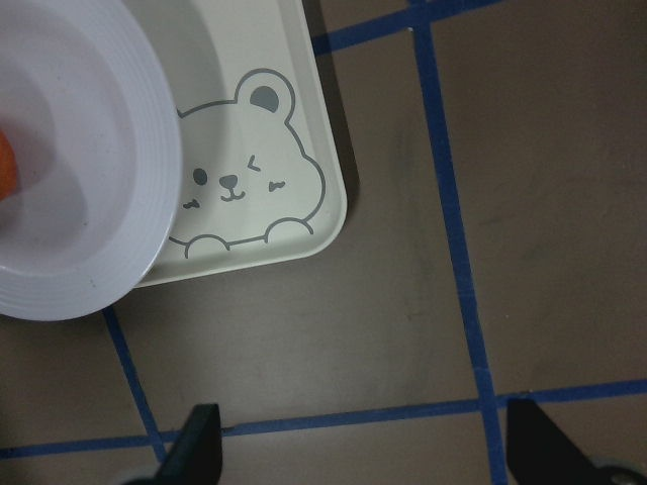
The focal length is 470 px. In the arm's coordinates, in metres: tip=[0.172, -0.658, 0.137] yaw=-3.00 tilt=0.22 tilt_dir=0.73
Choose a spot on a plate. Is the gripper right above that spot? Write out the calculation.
Plate: pixel (88, 118)
Spot straight below the gripper: (385, 290)
Offset right in the picture ≈ -0.184 m
Offset up in the picture ≈ 0.107 m
Picture right, in the arm's axes = (cos(yaw), sin(yaw)) = (cos(-3.00), sin(-3.00)) = (-0.990, -0.141)
Picture up, in the arm's axes = (-sin(yaw), cos(yaw)) = (0.141, -0.990)
Move = offset right × picture right + offset up × picture up = -0.184 × (-0.990, -0.141) + 0.107 × (0.141, -0.990) = (0.197, -0.080) m
Target = tip + move = (0.172, -0.658) + (0.197, -0.080) = (0.369, -0.738) m
Length of the move = √(0.197² + (-0.080)²) = 0.213 m
Lined up (within 0.02 m)? 0.213 ≥ 0.02, so no
